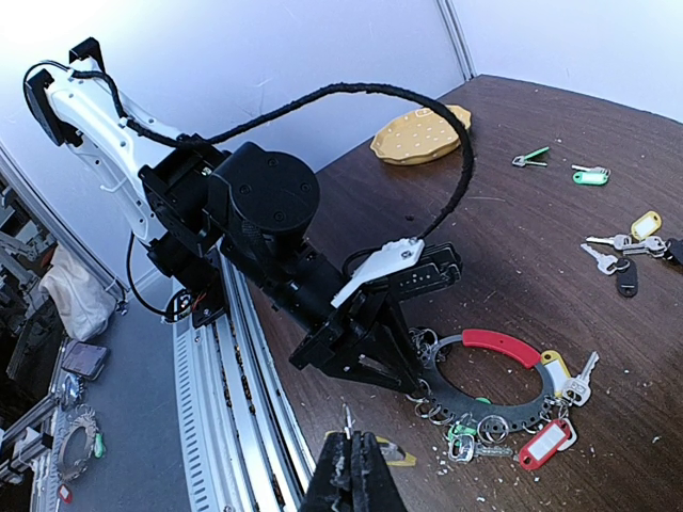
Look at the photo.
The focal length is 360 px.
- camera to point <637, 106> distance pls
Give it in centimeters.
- 44.8 centimeters
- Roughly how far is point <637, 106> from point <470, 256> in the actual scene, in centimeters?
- 44.3 centimeters
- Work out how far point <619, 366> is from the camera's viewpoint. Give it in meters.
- 0.241 meters
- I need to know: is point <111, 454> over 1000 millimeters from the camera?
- no
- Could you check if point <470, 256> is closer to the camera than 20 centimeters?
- no
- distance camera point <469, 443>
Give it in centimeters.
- 26.1 centimeters
